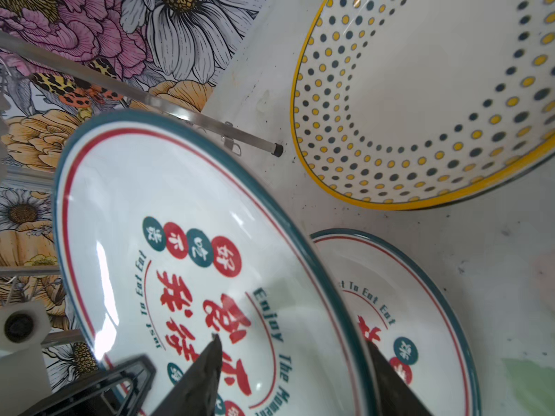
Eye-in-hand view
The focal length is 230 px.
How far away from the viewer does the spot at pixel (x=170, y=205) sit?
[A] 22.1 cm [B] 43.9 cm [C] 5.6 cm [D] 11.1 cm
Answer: [D] 11.1 cm
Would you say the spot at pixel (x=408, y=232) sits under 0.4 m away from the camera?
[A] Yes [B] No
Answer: [A] Yes
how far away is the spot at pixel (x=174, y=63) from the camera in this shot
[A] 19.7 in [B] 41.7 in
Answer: [A] 19.7 in
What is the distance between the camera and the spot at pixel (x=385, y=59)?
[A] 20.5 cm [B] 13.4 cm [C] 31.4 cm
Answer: [A] 20.5 cm
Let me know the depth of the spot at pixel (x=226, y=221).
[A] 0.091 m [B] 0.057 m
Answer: [A] 0.091 m
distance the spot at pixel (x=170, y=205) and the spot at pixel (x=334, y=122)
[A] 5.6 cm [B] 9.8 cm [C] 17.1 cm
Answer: [C] 17.1 cm
